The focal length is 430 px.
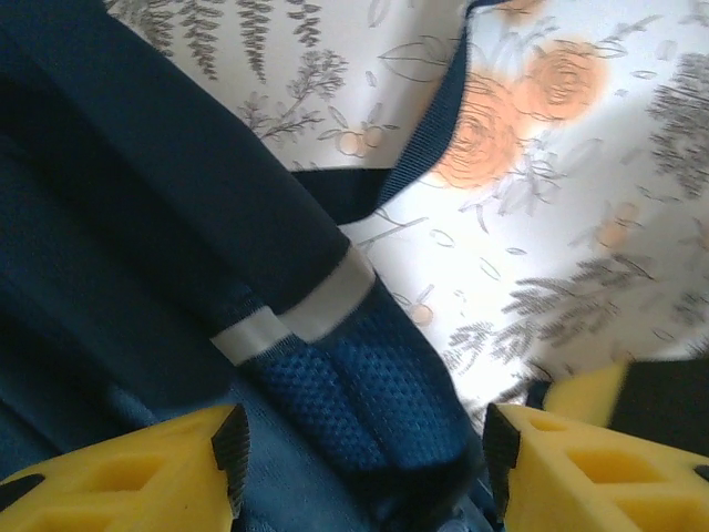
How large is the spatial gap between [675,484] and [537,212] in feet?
0.448

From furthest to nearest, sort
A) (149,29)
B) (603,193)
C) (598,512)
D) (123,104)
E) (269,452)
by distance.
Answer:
(603,193), (149,29), (269,452), (123,104), (598,512)

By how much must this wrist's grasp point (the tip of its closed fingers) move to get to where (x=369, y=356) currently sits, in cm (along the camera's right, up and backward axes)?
(0.1, 1.0, -2.5)

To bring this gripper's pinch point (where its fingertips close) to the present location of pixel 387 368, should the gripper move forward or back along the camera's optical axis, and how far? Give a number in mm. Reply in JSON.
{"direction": "forward", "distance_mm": 26}

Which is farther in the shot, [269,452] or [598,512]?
[269,452]

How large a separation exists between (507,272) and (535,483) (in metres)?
0.128

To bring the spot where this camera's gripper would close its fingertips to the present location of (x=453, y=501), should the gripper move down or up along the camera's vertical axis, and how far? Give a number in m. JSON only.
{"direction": "down", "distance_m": 0.037}

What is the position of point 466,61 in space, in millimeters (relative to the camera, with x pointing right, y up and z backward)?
(41, 77, -161)

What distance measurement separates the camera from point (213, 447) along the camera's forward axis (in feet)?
0.248

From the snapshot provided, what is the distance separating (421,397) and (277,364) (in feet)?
0.138

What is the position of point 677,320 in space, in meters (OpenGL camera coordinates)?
(0.147, -0.025, -0.197)

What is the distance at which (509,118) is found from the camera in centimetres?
17.3

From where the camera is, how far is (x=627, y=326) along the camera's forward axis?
19.6 centimetres

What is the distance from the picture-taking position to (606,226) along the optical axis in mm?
185

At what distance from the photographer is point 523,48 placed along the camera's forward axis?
16.8 cm

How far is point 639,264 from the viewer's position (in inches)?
7.47

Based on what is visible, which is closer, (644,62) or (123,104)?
(123,104)

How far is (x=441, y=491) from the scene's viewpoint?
132 millimetres

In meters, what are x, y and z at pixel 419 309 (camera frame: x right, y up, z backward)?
(0.026, -0.019, -0.187)

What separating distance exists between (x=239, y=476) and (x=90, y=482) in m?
0.031

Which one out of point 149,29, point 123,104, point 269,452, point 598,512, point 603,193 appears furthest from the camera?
point 603,193

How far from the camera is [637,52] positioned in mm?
171

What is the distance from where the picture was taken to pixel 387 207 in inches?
6.95

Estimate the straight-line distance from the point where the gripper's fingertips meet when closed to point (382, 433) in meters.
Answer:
0.037

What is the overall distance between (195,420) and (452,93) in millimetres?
138

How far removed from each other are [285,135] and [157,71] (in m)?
0.069

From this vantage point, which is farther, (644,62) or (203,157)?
(644,62)
